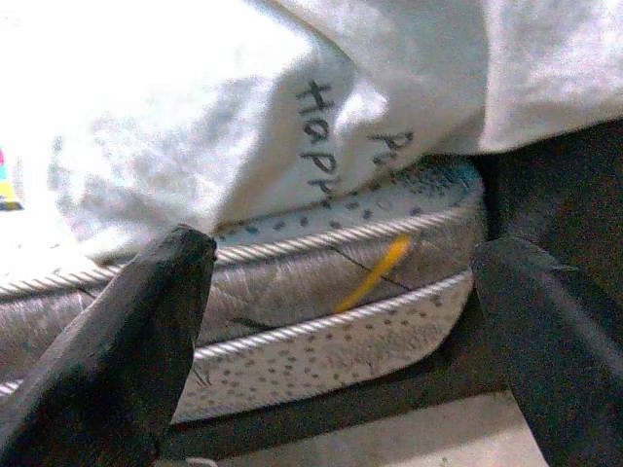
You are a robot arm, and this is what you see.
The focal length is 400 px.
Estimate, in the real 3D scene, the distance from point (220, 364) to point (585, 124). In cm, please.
26.7
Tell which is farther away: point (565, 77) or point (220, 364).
point (220, 364)
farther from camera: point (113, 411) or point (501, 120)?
point (501, 120)
